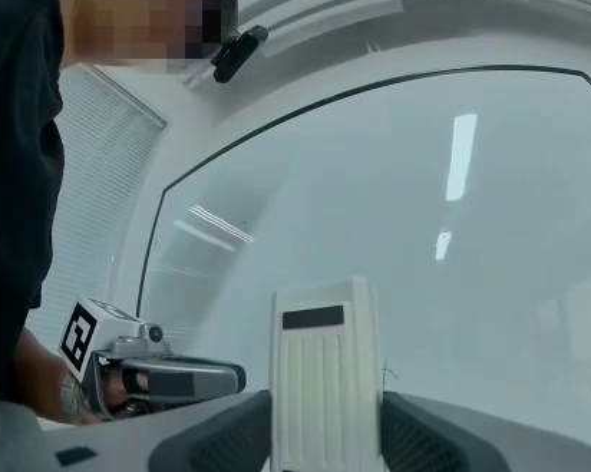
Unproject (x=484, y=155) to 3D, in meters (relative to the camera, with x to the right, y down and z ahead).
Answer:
(0.255, -0.128, 0.239)

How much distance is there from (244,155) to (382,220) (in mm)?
383

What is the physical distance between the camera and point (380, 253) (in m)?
0.256

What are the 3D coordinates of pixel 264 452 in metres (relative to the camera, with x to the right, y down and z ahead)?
(-0.019, 0.105, 0.075)

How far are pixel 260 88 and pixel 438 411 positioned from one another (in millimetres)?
1799

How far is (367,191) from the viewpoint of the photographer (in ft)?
0.998

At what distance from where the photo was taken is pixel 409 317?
0.205 metres

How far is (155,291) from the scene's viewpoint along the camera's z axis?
0.511m

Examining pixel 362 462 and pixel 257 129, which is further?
pixel 257 129

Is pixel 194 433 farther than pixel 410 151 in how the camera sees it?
No

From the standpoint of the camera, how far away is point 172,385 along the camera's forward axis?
5.31 inches

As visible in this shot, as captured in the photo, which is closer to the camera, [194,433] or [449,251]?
[194,433]

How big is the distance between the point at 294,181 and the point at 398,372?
0.335 meters

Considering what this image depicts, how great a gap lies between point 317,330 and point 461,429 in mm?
75

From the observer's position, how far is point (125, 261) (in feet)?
2.745

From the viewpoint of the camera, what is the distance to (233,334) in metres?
0.318

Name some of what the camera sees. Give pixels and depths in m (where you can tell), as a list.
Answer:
- whiteboard (495, 238): 0.192 m
- faint small scribble (386, 370)
- eraser (323, 395): 0.084 m

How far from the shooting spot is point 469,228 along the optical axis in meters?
0.212
